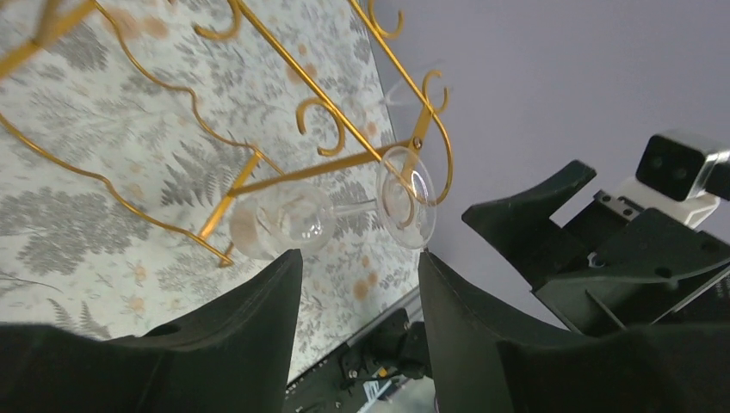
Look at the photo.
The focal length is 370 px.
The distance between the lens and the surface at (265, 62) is 595 millimeters.
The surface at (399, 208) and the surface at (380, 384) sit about 549 millimeters from each other.
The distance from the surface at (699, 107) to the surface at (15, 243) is 892 millimeters.
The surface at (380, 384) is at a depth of 691 millimeters.
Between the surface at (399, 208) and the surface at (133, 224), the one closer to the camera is the surface at (399, 208).
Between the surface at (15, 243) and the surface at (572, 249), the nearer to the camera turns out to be the surface at (572, 249).
